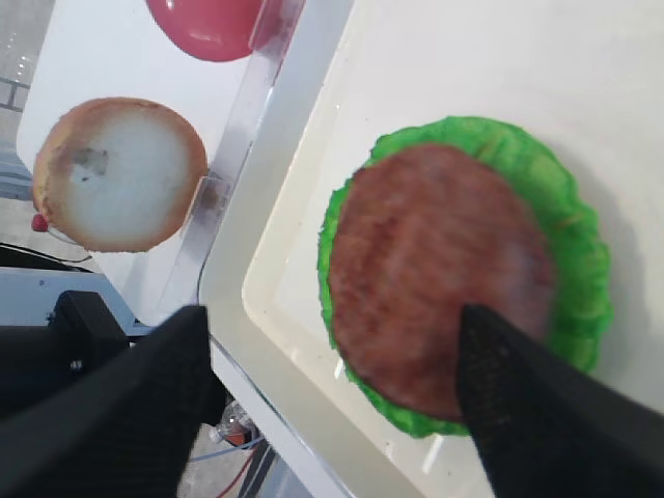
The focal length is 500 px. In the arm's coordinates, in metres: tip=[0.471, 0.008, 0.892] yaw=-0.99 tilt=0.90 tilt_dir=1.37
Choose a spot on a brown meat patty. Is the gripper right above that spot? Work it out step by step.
Brown meat patty: at (436, 270)
Where the gripper would land: (420, 337)
Error right in the picture ≈ 0.006 m
Error up in the picture ≈ 0.020 m
Picture right, in the arm's axes = (cos(yaw), sin(yaw)) = (cos(-0.99), sin(-0.99)) = (0.549, -0.836)
Picture up, in the arm's axes = (-sin(yaw), cos(yaw)) = (0.836, 0.549)
Move = error right × picture right + error up × picture up = 0.006 × (0.549, -0.836) + 0.020 × (0.836, 0.549) = (0.020, 0.006) m
Goal = tip + move = (0.471, 0.008) + (0.020, 0.006) = (0.491, 0.014) m
Length of the move = √(0.020² + 0.006²) = 0.021 m
Lined up (within 0.02 m)? 0.021 ≥ 0.02, so no
